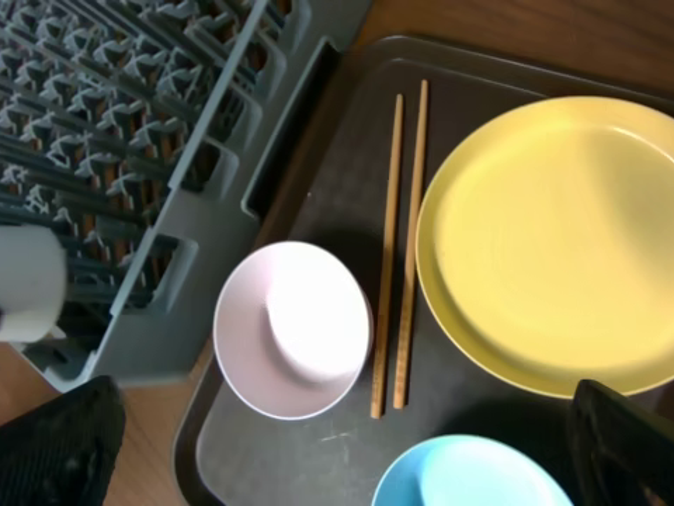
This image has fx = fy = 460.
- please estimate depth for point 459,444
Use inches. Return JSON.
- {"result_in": 11.1}
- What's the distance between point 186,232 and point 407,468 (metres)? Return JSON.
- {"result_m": 0.217}
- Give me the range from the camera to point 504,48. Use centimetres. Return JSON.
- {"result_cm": 32.8}
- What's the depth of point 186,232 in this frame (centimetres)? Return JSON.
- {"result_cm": 32.4}
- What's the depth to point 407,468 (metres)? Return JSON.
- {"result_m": 0.285}
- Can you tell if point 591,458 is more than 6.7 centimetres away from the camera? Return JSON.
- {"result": true}
